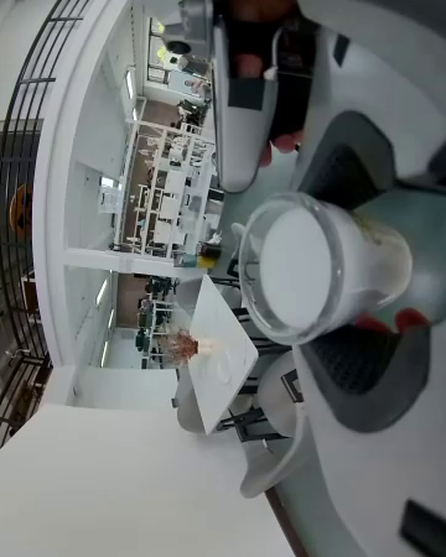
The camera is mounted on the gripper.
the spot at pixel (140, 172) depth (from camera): 4.46 m.
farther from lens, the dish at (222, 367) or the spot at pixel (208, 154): The spot at pixel (208, 154).
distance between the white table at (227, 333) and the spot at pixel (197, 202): 2.41 m.
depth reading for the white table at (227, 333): 0.84 m.
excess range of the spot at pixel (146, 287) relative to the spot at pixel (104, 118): 2.69 m.
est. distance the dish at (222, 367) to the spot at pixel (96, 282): 4.76 m.
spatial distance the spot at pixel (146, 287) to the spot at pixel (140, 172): 3.31 m.
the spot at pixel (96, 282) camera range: 4.22 m.
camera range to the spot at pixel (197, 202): 2.74 m.
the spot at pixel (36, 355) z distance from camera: 2.60 m.
